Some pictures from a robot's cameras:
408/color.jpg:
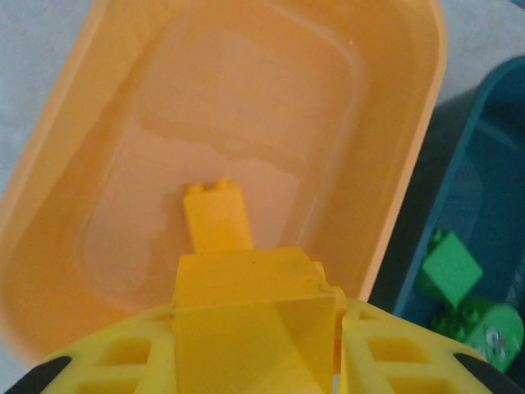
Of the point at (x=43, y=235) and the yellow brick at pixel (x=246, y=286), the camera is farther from the point at (x=43, y=235).
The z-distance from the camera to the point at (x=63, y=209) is 16 cm.
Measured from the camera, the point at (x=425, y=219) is 17 cm away.
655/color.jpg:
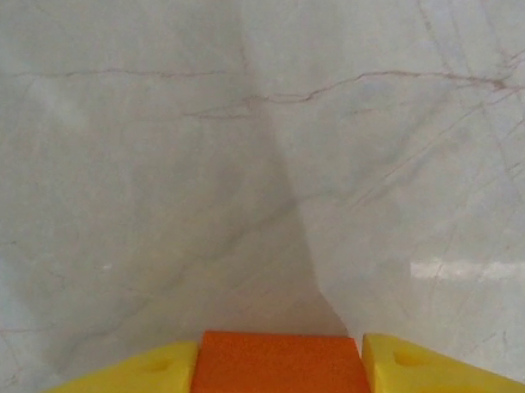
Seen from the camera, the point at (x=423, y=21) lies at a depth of 8 cm.
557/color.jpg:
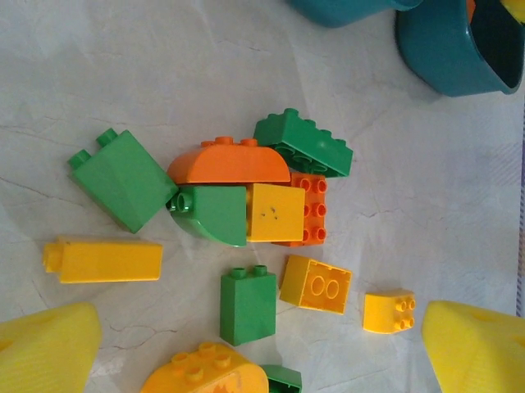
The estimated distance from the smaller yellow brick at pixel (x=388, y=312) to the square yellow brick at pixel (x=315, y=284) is 10 cm.
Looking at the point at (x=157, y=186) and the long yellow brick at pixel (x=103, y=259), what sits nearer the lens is the long yellow brick at pixel (x=103, y=259).
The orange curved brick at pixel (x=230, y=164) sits 16 cm from the camera.
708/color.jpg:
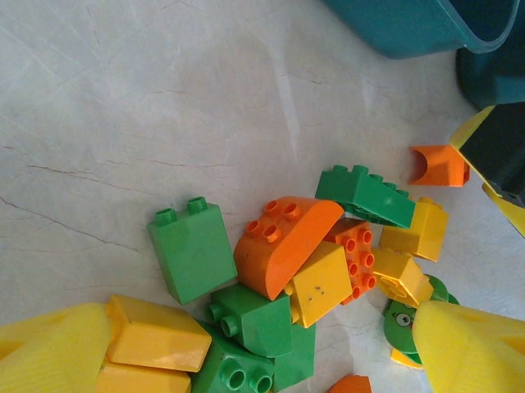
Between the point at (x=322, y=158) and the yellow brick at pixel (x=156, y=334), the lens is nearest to the yellow brick at pixel (x=156, y=334).
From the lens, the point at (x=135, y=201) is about 15 cm away.
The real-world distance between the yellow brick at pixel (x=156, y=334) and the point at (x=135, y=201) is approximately 6 cm.
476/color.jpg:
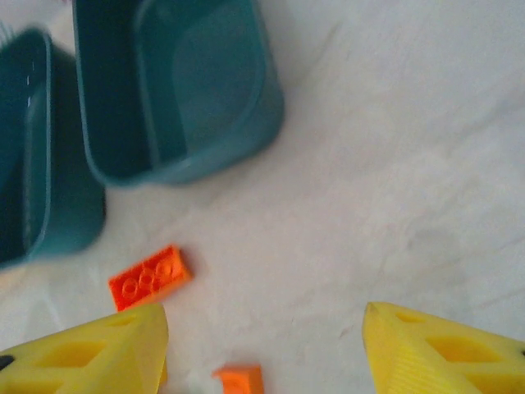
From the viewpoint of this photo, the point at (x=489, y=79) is 19 cm away.
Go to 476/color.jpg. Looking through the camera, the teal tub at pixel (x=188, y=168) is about 23 cm away.
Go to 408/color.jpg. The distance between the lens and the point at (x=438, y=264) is 20 cm.
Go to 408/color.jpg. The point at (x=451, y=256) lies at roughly 20 cm from the camera.
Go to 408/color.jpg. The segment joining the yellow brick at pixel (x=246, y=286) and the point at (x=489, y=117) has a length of 25 cm.
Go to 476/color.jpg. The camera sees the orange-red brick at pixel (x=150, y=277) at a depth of 26 cm.
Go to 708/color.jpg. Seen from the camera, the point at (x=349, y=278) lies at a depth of 18 cm.
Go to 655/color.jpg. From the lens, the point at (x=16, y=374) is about 10 cm away.
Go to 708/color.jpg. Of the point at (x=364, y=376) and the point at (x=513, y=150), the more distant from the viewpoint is the point at (x=364, y=376).
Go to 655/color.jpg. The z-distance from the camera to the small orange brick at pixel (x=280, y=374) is 9 cm.
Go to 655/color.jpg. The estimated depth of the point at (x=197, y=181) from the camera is 9 cm.
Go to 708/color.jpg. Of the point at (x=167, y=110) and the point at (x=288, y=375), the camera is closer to the point at (x=167, y=110).
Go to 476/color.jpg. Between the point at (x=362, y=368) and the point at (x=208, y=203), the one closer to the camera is the point at (x=362, y=368).
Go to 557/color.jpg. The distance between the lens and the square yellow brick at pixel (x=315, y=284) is 22 cm.
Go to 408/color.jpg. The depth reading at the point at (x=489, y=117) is 24 cm.
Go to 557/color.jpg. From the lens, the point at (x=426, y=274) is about 35 cm away.
